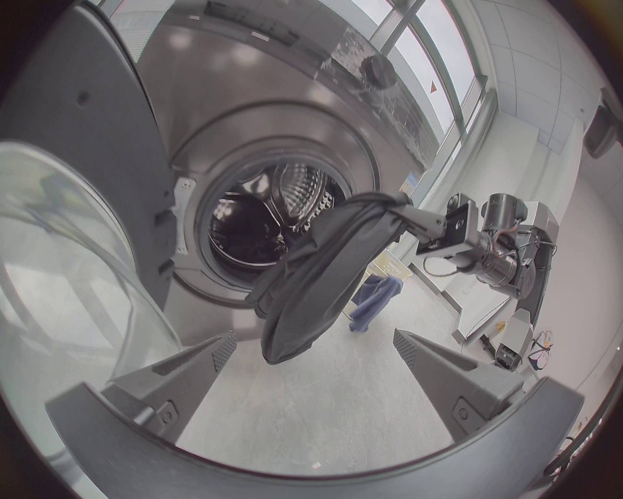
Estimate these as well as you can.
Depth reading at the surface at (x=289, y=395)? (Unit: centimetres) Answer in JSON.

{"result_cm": 44.9}

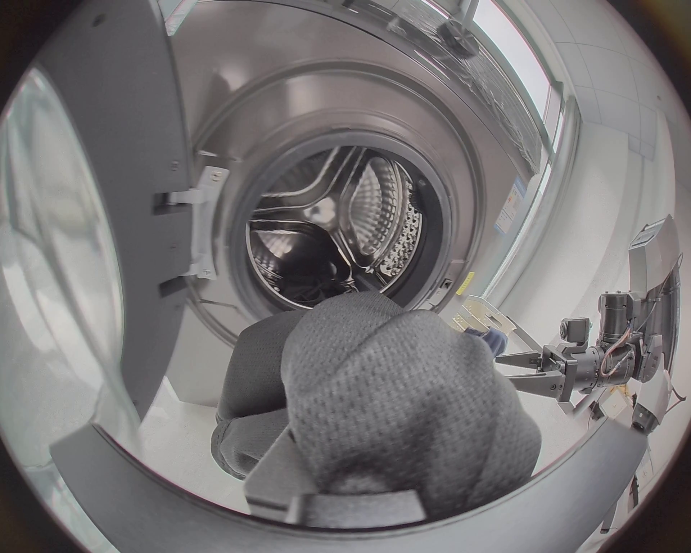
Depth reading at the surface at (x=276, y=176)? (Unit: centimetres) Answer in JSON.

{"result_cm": 16.5}

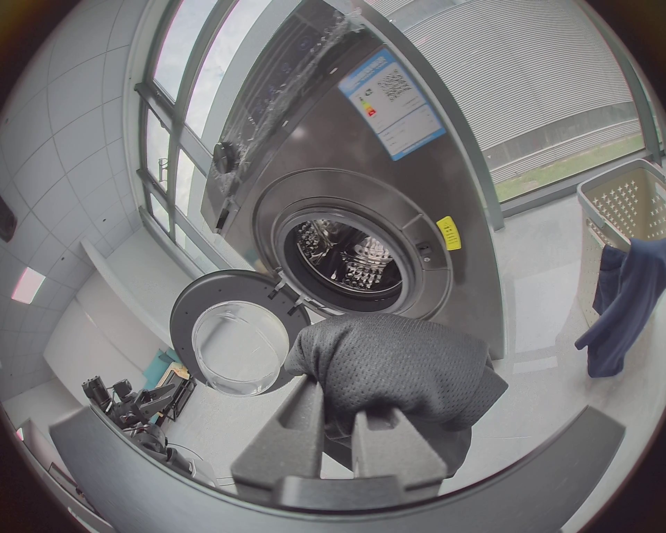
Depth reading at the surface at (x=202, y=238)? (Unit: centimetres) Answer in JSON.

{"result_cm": 232.0}

